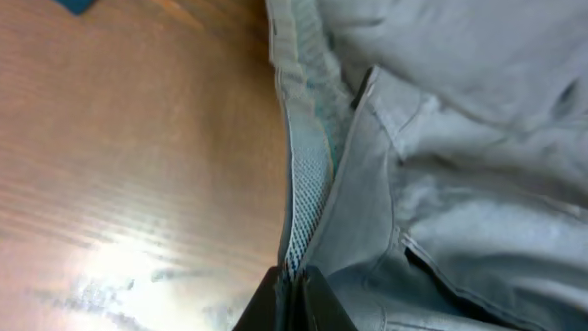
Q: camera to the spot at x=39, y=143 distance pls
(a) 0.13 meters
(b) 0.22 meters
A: (b)
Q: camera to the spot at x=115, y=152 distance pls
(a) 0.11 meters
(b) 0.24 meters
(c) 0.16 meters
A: (b)
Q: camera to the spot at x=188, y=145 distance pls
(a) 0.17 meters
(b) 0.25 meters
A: (b)
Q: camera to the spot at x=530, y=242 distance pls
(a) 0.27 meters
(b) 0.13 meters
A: (a)
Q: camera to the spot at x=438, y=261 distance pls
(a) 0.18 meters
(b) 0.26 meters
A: (b)
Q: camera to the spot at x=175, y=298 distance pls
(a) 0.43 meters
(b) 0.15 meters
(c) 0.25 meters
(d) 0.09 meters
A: (c)
